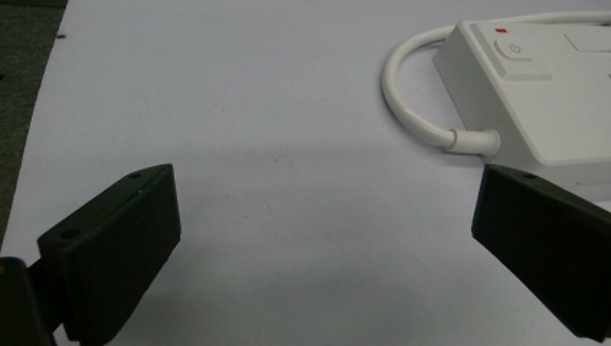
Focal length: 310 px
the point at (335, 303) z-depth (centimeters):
10.7
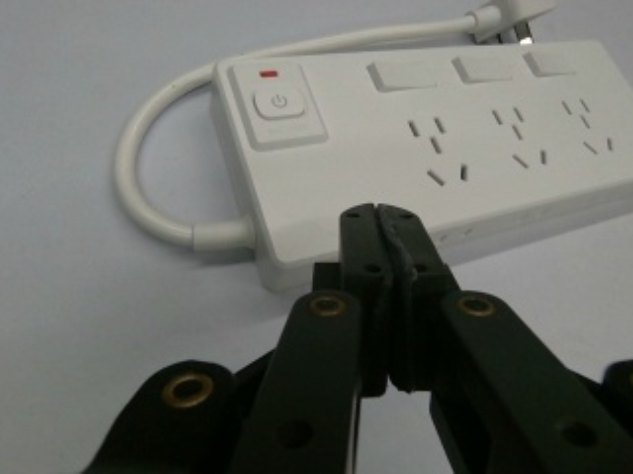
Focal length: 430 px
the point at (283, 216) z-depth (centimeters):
14.3
